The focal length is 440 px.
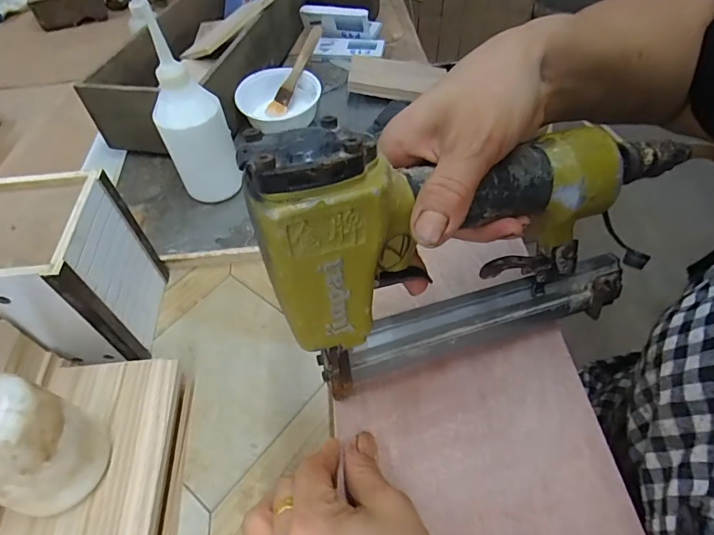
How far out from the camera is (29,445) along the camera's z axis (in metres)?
0.23

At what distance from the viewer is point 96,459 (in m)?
0.28

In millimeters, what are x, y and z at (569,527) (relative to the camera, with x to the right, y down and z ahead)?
(117, 143, 239)

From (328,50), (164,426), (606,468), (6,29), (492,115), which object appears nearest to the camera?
(492,115)

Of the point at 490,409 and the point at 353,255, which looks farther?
the point at 490,409

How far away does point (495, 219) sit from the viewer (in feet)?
0.76

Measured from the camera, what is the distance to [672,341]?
244 mm

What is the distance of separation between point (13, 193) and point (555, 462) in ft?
1.44

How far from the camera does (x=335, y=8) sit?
2.402ft

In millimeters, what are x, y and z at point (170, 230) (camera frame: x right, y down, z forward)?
(-218, -44, 509)

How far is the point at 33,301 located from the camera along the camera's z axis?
315mm

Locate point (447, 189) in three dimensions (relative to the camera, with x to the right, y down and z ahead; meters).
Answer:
(0.040, -0.035, 0.194)

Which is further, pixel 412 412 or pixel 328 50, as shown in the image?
pixel 328 50

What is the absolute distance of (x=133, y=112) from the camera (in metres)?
0.53

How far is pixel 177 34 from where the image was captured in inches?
28.00

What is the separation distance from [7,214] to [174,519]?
0.860 ft

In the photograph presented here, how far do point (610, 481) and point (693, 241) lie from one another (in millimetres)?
1206

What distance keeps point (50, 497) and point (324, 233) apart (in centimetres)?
23.7

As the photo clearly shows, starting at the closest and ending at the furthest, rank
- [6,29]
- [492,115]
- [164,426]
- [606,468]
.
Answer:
1. [492,115]
2. [606,468]
3. [164,426]
4. [6,29]

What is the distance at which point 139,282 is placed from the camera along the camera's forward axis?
0.41 meters

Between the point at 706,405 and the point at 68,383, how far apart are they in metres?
0.42

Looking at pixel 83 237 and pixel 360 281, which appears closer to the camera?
pixel 360 281

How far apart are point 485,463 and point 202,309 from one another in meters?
0.30
